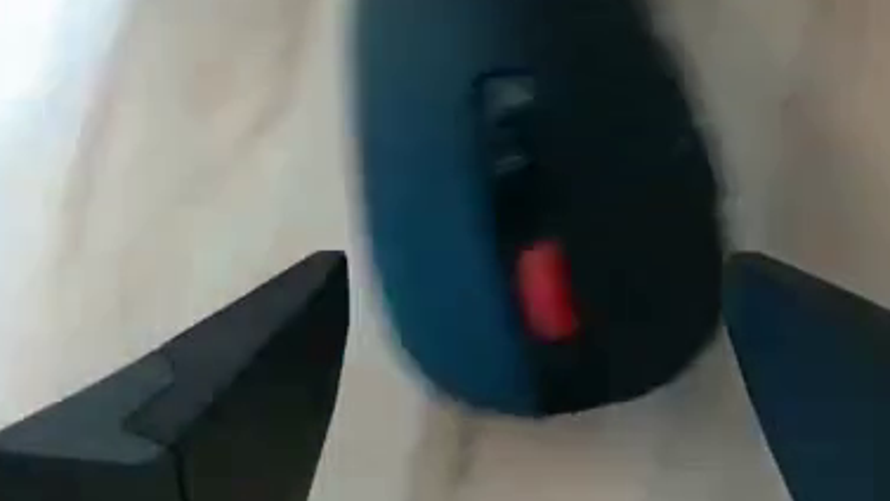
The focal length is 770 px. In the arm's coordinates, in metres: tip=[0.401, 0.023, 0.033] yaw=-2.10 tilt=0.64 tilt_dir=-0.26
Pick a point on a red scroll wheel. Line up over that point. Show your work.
Red scroll wheel: at (544, 289)
Spot straight below the gripper: (542, 293)
Gap right in the image ≈ 0.000 m
Gap up in the image ≈ 0.000 m
Image right, in the arm's axes = (cos(yaw), sin(yaw)) = (cos(-2.10), sin(-2.10)) = (-0.505, -0.863)
Image up, in the arm's axes = (-sin(yaw), cos(yaw)) = (0.863, -0.505)
Move = gap right * image right + gap up * image up = 0.000 * (-0.505, -0.863) + 0.000 * (0.863, -0.505) = (0.000, 0.000) m
New position = tip + move = (0.401, 0.023) + (0.000, 0.000) = (0.401, 0.023) m
Distance to move = sqrt(0.000^2 + 0.000^2) = 0.000 m
Lined up to begin with (within 0.02 m)? 0.000 < 0.02, so yes
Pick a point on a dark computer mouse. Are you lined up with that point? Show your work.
Dark computer mouse: at (527, 147)
Spot straight below the gripper: (542, 293)
Gap right in the image ≈ -0.001 m
Gap up in the image ≈ 0.021 m
Image right, in the arm's axes = (cos(yaw), sin(yaw)) = (cos(-2.10), sin(-2.10)) = (-0.505, -0.863)
Image up, in the arm's axes = (-sin(yaw), cos(yaw)) = (0.863, -0.505)
Move = gap right * image right + gap up * image up = -0.001 * (-0.505, -0.863) + 0.021 * (0.863, -0.505) = (0.019, -0.010) m
New position = tip + move = (0.401, 0.023) + (0.019, -0.010) = (0.420, 0.013) m
Distance to move = sqrt(0.019^2 + (-0.010)^2) = 0.021 m
Lined up (within 0.02 m)? 0.021 >= 0.02, so no
